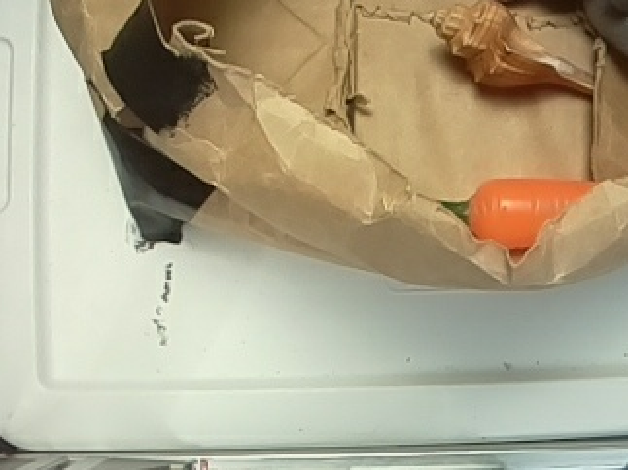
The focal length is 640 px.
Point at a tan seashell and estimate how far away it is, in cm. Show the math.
Pixel: (483, 35)
Edge pixels: (488, 84), (527, 35)
Span in pixels = √((527 - 488)² + (84 - 35)²) = 63 px
Actual span ≈ 2.5 cm
Distance = focal length × actual span / span in pixels = 640 × 2.5 / 63 = 25.4 cm
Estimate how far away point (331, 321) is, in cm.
27.7
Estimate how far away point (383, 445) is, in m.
0.274
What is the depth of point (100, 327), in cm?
28.1
